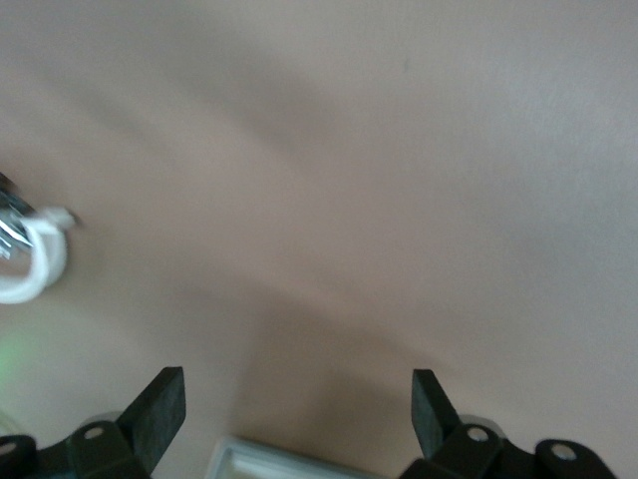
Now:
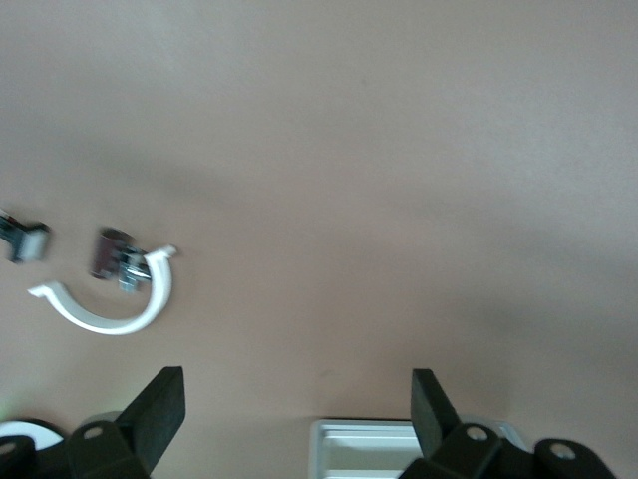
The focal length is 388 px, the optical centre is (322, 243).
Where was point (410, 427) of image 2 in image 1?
[326, 472]
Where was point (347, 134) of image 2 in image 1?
[350, 138]
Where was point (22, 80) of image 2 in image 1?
out of view
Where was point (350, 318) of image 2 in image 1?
[289, 357]
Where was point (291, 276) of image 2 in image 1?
[226, 293]
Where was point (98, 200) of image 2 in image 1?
out of view
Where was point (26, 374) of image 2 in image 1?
out of view
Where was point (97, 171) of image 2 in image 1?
out of view
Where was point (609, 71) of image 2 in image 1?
out of view
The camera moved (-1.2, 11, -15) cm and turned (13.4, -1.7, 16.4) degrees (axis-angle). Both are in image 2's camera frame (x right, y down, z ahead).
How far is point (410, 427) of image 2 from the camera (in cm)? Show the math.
Same point in image 1: (326, 472)
Lens distortion: small
With the camera's turn undone = (326, 472) rotated by (-13.4, 1.7, -16.4) degrees = (431, 602)
Shift in y = 602 − 427 = 175 px
Pixels from centre = 602 − 243 = 359 px
Depth = (focal length × move down − pixels from centre × move ahead) ÷ shift = (388 × 11 − 359 × (-15)) ÷ 175 = (4268 − (-5385)) ÷ 175 = 9653 ÷ 175 = 55.2 cm
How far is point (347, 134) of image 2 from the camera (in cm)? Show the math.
Same point in image 1: (350, 138)
Lens distortion: small
With the camera's turn undone = (350, 138) rotated by (-13.4, 1.7, -16.4) degrees = (343, 225)
Shift in y = 225 − 134 = 91 px
Pixels from centre = 225 − 243 = -18 px
Depth = (focal length × move down − pixels from centre × move ahead) ÷ shift = (388 × 11 − (-18) × (-15)) ÷ 91 = (4268 − 270) ÷ 91 = 3998 ÷ 91 = 43.9 cm
